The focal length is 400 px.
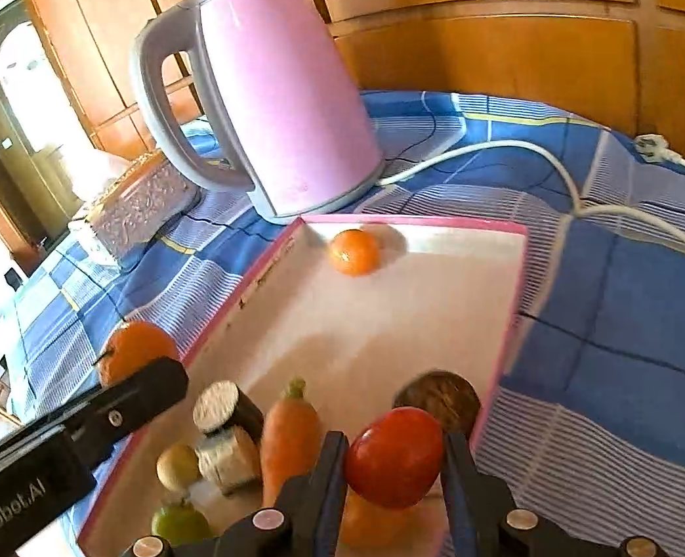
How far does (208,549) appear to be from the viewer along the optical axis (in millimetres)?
69

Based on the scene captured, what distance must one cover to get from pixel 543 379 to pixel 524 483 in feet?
0.199

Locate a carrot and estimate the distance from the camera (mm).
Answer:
[289, 438], 181 mm

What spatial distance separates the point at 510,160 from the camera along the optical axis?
35.2 centimetres

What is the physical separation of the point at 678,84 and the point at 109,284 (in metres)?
0.692

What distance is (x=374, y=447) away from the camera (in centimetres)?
9.9

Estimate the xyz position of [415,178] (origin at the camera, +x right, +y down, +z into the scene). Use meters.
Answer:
(0.067, -0.097, 0.374)

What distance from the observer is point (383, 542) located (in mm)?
138

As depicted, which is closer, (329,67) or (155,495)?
(155,495)

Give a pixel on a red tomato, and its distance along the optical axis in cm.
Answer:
(396,454), 9.6 cm

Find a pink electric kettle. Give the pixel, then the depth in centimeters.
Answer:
[271,93], 31.0 centimeters

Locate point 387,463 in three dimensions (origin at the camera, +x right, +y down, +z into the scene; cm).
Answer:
(1.1, 4.7, 9.5)

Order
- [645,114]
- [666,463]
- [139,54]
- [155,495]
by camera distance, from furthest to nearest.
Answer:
[645,114]
[139,54]
[155,495]
[666,463]

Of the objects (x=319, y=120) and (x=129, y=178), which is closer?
(x=319, y=120)

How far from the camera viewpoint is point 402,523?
13.9 centimetres

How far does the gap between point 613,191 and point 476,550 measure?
1.061ft

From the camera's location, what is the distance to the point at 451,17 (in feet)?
1.210

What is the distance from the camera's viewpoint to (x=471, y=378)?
20.2 centimetres

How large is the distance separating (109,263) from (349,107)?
0.368 metres

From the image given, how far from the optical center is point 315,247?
1.096ft

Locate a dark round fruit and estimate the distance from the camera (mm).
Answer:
[439, 399], 174 mm
